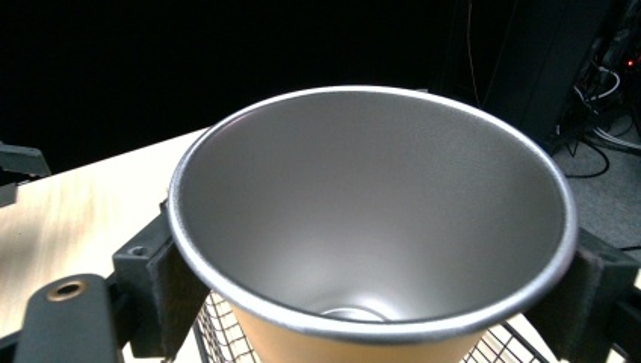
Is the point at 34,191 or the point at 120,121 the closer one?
the point at 34,191

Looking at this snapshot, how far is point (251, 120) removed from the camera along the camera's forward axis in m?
0.09

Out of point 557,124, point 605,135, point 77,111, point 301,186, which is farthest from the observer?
point 605,135

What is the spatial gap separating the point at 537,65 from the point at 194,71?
4.163 ft

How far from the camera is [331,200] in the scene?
117mm

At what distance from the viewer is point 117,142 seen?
36.72 inches

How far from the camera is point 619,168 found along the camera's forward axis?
138.6 cm

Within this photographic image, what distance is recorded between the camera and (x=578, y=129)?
143.9cm

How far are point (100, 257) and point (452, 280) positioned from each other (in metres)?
0.34

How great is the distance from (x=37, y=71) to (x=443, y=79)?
1.36 m

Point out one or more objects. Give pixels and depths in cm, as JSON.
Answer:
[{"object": "cup", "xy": [371, 220], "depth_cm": 12.0}]

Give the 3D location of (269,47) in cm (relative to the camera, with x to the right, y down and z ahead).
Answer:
(-15.2, -40.5, 99.4)

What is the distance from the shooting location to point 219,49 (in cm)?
92.8

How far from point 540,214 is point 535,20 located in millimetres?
1495

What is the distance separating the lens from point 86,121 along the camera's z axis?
869 millimetres

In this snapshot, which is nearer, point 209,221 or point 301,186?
point 209,221

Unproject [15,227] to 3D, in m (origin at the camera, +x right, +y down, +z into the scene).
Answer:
(-0.337, 0.051, 0.362)

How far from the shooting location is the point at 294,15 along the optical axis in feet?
3.20
